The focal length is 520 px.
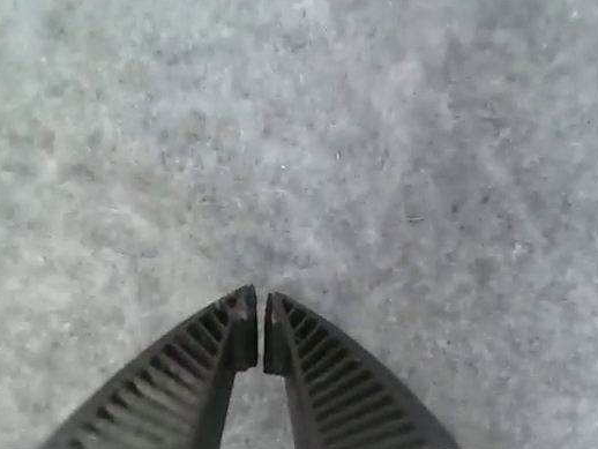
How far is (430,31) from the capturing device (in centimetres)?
15.5

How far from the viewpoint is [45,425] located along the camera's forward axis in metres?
0.141

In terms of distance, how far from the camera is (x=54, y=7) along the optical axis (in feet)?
0.478

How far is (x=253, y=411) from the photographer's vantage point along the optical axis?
0.470 feet

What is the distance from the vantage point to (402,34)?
15.4 centimetres

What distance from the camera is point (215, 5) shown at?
0.150 metres
